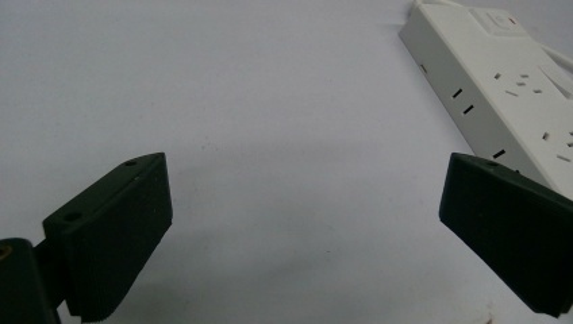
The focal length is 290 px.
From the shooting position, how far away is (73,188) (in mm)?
112

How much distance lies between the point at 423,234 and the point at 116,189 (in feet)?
0.418

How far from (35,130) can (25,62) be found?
3.9 cm

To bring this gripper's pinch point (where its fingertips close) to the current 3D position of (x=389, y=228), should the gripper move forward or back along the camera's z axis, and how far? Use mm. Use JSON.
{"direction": "forward", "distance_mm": 21}

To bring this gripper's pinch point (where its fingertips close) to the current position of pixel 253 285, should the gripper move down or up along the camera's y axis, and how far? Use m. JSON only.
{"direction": "down", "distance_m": 0.039}

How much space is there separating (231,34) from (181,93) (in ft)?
0.183

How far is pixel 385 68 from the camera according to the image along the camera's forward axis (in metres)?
0.194

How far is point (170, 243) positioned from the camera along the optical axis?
11.0cm

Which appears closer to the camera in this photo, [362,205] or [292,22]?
[362,205]

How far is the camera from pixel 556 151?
152mm

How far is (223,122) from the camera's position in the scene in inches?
5.62

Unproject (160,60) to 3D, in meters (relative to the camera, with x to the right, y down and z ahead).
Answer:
(-0.066, -0.054, 0.153)

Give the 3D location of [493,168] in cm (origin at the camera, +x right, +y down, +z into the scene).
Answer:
(5.8, 0.2, 8.2)

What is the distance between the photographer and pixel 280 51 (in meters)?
0.178

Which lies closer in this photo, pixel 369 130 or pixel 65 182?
pixel 65 182

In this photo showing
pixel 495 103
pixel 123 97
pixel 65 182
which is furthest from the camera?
pixel 495 103

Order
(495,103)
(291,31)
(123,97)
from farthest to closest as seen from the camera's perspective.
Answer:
(291,31) → (495,103) → (123,97)

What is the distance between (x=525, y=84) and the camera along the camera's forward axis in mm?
178

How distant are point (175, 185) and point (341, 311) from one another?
0.083 m

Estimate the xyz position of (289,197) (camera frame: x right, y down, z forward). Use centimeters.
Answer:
(0.1, 1.6, 13.1)

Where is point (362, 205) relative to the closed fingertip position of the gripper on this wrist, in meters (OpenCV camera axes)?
(0.026, 0.013, 0.024)

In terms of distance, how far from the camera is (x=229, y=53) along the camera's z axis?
0.548ft

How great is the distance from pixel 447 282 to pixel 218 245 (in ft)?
0.329

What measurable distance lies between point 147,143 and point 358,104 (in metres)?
0.114

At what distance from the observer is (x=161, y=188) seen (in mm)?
84

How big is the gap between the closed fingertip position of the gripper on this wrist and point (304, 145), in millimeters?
37
